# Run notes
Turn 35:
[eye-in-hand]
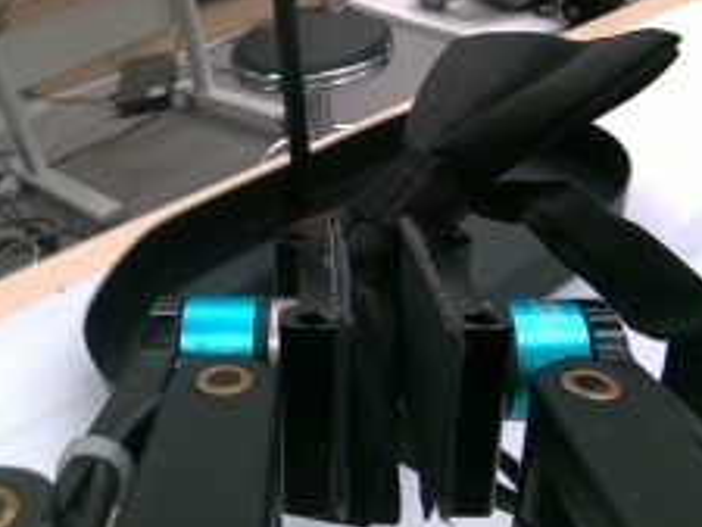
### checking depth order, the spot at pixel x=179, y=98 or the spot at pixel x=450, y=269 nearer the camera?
the spot at pixel x=450, y=269

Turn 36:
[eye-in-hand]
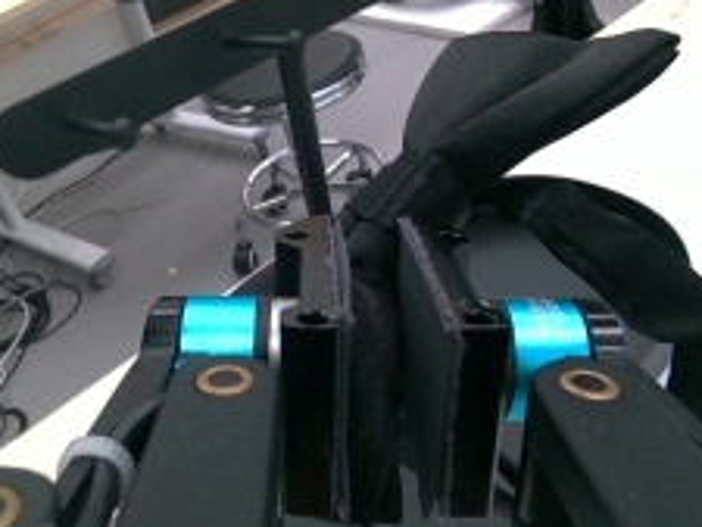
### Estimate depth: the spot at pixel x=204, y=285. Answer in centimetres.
around 149 centimeters

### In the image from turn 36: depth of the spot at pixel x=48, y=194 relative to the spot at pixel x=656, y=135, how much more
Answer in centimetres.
around 151 centimeters

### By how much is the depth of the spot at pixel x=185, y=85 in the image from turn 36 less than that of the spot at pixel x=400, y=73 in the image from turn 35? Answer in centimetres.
193 centimeters

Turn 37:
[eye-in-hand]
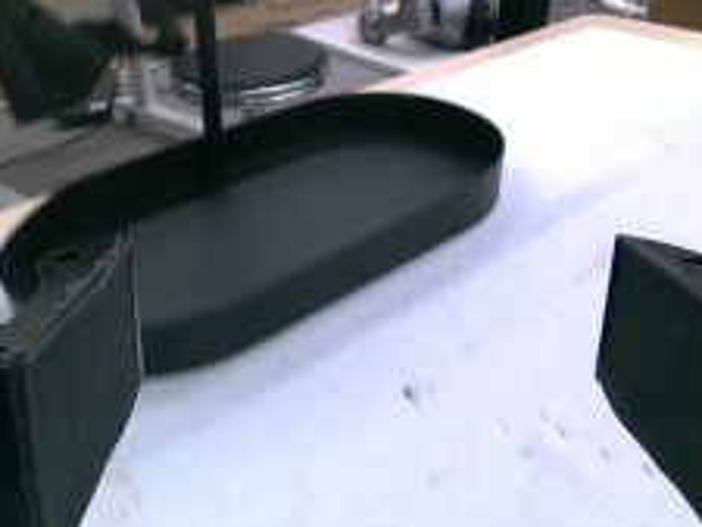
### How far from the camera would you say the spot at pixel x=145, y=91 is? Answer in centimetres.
around 207 centimeters

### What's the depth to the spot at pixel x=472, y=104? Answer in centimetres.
around 52 centimeters

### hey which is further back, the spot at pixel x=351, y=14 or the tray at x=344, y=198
the spot at pixel x=351, y=14

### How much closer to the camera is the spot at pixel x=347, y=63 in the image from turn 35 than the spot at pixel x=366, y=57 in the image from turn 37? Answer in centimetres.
127 centimeters

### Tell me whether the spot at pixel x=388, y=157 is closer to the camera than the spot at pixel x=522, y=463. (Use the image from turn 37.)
no

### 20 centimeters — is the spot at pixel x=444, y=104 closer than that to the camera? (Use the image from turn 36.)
yes

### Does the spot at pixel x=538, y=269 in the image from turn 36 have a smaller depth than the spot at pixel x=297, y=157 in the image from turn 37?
yes

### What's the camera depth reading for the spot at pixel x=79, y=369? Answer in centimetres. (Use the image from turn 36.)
around 136 centimeters

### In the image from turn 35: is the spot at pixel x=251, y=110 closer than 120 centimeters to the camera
no

